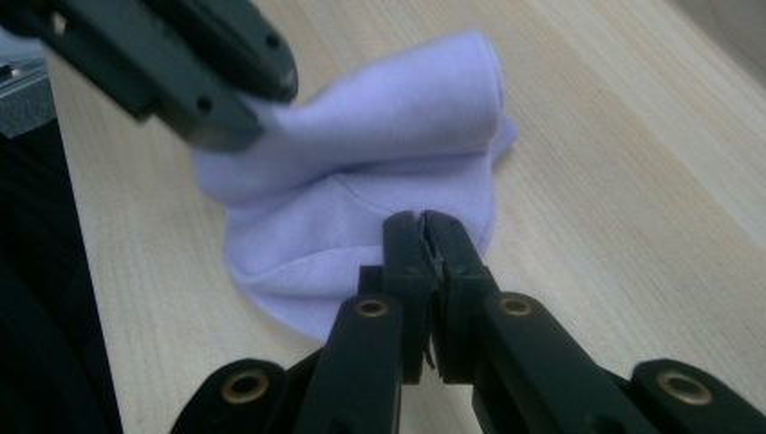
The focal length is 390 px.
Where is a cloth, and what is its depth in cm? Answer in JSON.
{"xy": [371, 123], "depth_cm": 9.4}
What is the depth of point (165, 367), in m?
0.12
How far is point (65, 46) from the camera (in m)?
0.07
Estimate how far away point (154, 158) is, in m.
0.15
